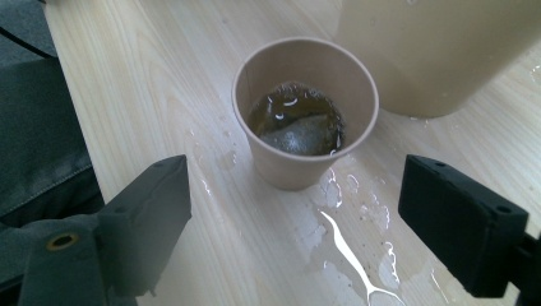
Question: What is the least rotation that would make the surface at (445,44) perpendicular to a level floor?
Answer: 4°.

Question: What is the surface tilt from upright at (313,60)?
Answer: 7°.

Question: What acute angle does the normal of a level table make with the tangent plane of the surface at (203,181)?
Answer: 90°.

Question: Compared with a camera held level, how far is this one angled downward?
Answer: 66°.

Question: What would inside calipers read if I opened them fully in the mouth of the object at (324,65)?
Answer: 0.070 meters.

